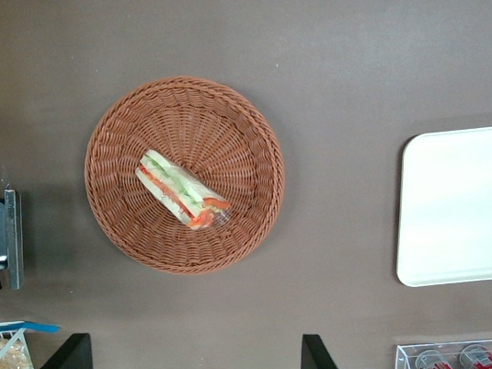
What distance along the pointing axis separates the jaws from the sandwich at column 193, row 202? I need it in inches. about 12.3 inches
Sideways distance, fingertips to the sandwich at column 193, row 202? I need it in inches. 1.1 inches to the left
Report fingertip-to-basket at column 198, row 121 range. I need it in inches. about 16.8 inches
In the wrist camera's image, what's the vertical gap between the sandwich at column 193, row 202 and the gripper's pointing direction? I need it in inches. 1.2 inches up
